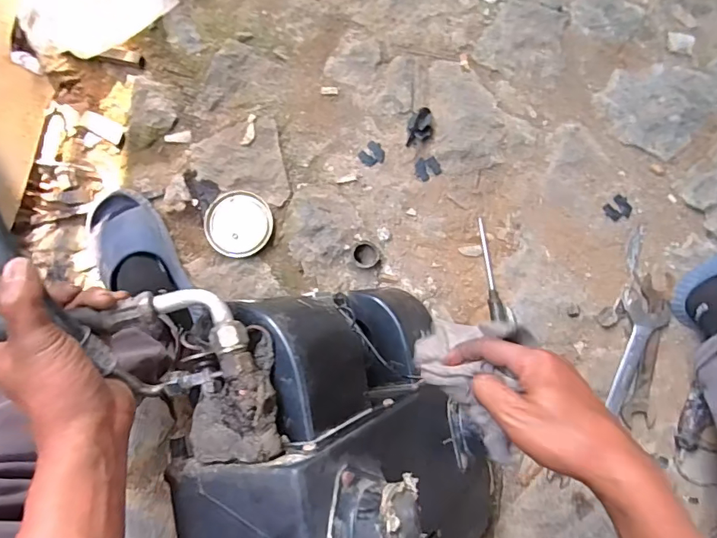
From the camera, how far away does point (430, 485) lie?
1.568 feet

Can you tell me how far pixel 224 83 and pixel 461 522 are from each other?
0.720 m

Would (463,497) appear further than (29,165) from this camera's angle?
No

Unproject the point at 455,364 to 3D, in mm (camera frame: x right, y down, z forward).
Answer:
(80, 79, 392)

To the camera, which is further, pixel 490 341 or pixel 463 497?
pixel 463 497

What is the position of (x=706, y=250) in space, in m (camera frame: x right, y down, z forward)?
(0.524, -0.027, 0.722)

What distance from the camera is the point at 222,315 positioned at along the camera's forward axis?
1.201 feet

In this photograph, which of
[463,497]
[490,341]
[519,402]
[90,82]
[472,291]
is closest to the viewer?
[519,402]

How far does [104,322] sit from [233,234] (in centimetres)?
40.5

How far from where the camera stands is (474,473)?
0.575 metres

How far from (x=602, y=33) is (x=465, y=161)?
0.301 metres

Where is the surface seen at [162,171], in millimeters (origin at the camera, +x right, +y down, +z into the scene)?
(-324, -161, 777)

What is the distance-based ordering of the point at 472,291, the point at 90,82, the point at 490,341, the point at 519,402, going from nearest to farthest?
the point at 519,402, the point at 490,341, the point at 472,291, the point at 90,82

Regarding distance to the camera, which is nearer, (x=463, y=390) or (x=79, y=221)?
(x=463, y=390)

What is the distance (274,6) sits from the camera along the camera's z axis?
0.795m

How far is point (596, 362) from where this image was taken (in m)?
0.720

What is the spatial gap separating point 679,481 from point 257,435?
2.208 feet

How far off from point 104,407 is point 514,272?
0.595 m

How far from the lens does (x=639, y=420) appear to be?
705mm

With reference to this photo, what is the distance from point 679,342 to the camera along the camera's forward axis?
0.716 m

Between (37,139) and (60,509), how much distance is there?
0.692 m

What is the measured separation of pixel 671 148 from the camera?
0.733 m

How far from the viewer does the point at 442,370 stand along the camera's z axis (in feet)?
1.310
